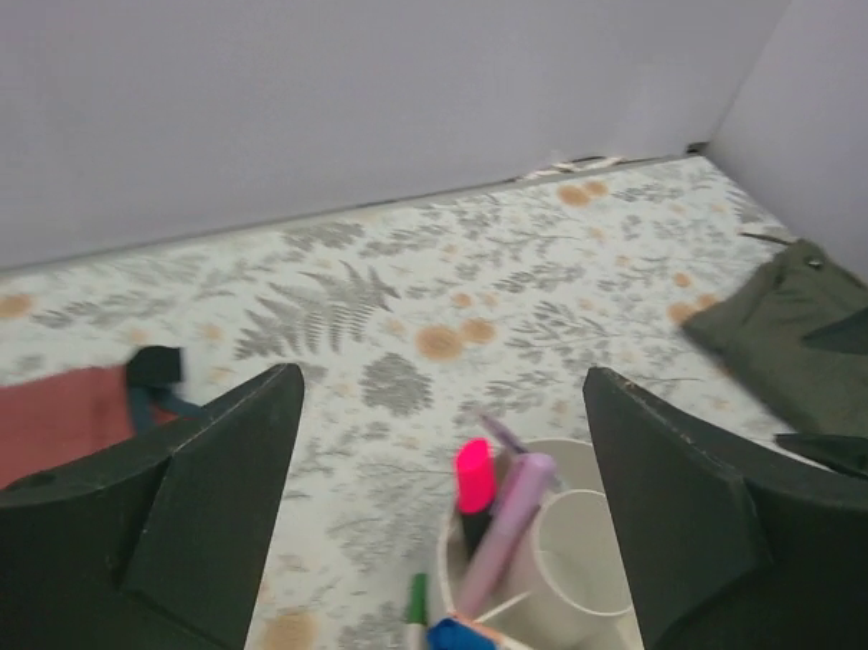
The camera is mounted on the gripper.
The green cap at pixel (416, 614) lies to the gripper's left.
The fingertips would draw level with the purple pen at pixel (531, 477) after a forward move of four centimetres.
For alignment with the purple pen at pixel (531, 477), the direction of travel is right.
